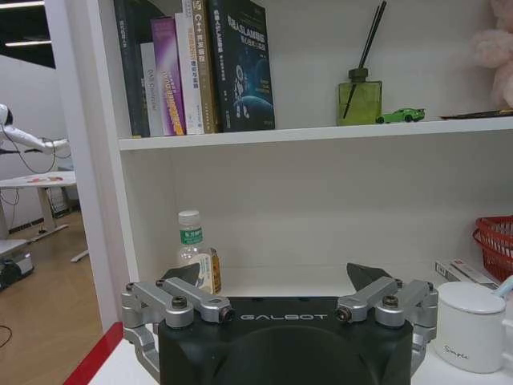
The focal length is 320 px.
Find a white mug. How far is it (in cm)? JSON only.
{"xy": [470, 334], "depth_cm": 40.9}
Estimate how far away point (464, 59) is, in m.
0.641
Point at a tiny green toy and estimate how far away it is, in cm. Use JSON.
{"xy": [399, 115], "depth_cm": 50.2}
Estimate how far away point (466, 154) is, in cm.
68.3
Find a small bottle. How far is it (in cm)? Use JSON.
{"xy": [364, 110], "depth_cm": 64.5}
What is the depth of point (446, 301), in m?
0.427
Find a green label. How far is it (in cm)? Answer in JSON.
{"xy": [187, 234], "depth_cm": 54.0}
